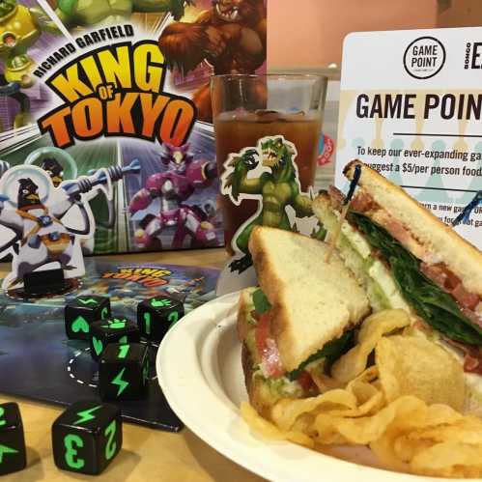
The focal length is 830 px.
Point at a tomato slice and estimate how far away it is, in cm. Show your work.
Pixel: (268, 348)
Opposite edges: (261, 315), (274, 377)
Span in pixels = √((274 - 261)² + (377 - 315)²) = 63 px
Real span ≈ 2.9 cm
Depth = focal length · real span / span in pixels = 830 · 2.9 / 63 = 38.2 cm
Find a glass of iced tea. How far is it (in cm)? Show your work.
Pixel: (265, 148)
Opposite edges: (247, 254), (276, 74)
Span in pixels = √((276 - 247)² + (254 - 74)²) = 182 px
Real span ≈ 11.4 cm
Depth = focal length · real span / span in pixels = 830 · 11.4 / 182 = 52.0 cm
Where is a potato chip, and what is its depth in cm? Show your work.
Pixel: (419, 371)
Opposite edges: (376, 351), (464, 391)
Span in pixels = √((464 - 376)² + (391 - 351)²) = 97 px
Real span ≈ 4.3 cm
Depth = focal length · real span / span in pixels = 830 · 4.3 / 97 = 36.8 cm
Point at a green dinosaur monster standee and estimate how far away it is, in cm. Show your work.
Pixel: (265, 189)
Opposite edges: (242, 270), (276, 135)
Span in pixels = √((276 - 242)² + (270 - 135)²) = 139 px
Real span ≈ 8.4 cm
Depth = focal length · real span / span in pixels = 830 · 8.4 / 139 = 50.2 cm
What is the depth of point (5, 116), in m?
0.564
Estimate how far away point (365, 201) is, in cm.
44.3
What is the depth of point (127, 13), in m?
0.572
